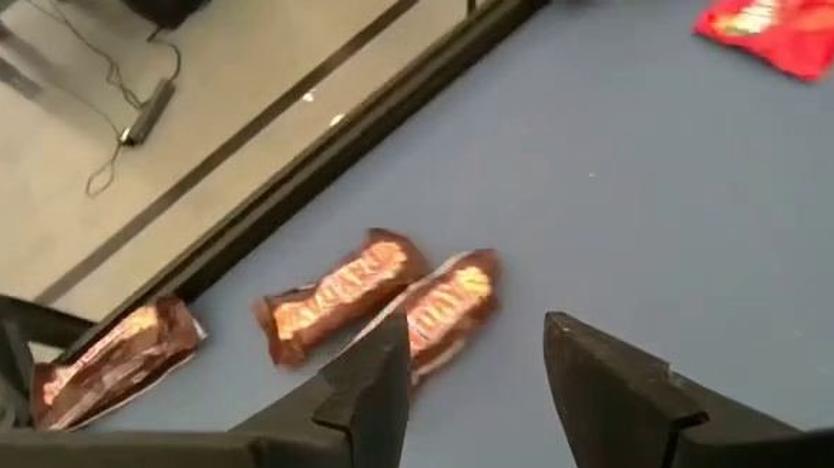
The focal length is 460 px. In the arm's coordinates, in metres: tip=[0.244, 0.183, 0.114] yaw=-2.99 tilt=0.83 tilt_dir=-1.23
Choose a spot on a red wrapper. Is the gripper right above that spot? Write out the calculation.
Red wrapper: pixel (797, 33)
Going straight down, the gripper lands at: (508, 412)
Error right in the image ≈ 0.173 m
Error up in the image ≈ 0.189 m
Image right, in the arm's axes = (cos(yaw), sin(yaw)) = (cos(-2.99), sin(-2.99)) = (-0.989, -0.151)
Image up, in the arm's axes = (-sin(yaw), cos(yaw)) = (0.151, -0.989)
Move = error right × image right + error up × image up = 0.173 × (-0.989, -0.151) + 0.189 × (0.151, -0.989) = (-0.143, -0.213) m
New position = tip + move = (0.244, 0.183) + (-0.143, -0.213) = (0.101, -0.030) m
Distance to move = √((-0.143)² + (-0.213)²) = 0.257 m
Lined up (within 0.02 m)? 0.257 ≥ 0.02, so no
